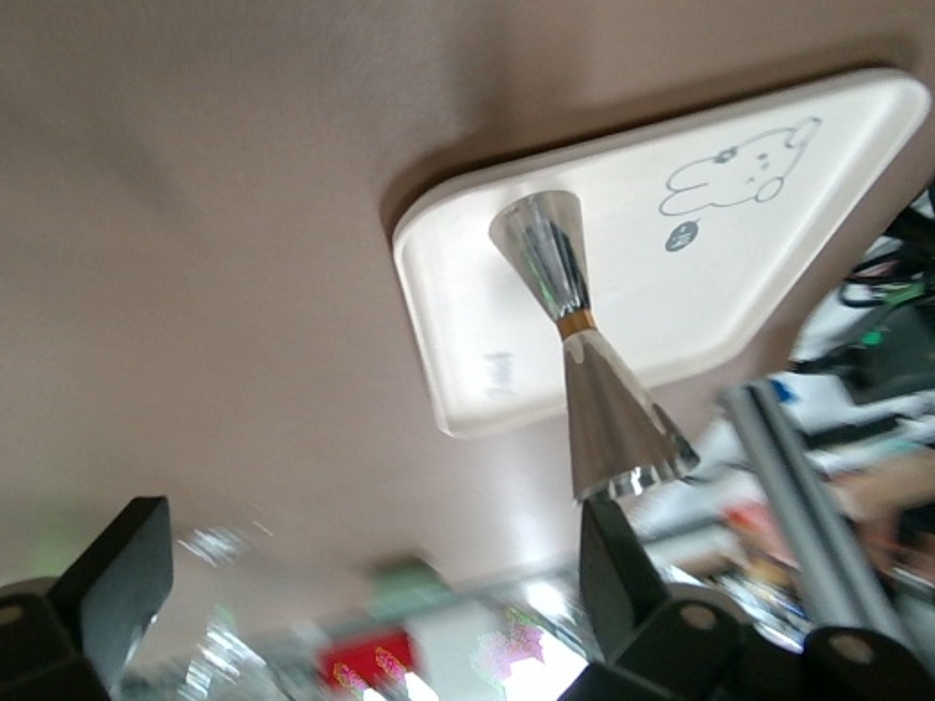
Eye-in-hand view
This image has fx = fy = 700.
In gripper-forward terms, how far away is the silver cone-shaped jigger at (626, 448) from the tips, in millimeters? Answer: 69 mm
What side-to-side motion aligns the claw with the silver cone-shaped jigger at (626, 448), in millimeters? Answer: 80 mm right
